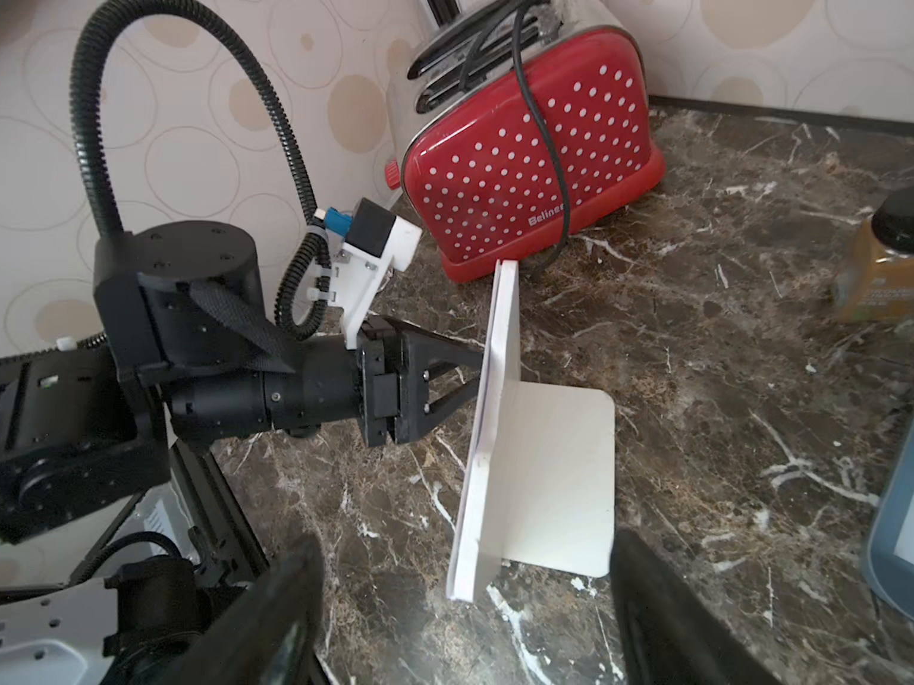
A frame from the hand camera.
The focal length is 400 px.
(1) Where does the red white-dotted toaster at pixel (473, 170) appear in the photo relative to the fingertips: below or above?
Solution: Above.
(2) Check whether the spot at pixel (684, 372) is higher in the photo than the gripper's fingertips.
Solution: Yes.
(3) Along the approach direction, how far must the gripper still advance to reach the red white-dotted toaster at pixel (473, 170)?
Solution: 34.2 centimeters.
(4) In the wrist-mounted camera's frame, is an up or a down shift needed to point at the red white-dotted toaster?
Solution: Up.
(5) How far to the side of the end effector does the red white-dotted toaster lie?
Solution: 0.4 centimeters to the right.
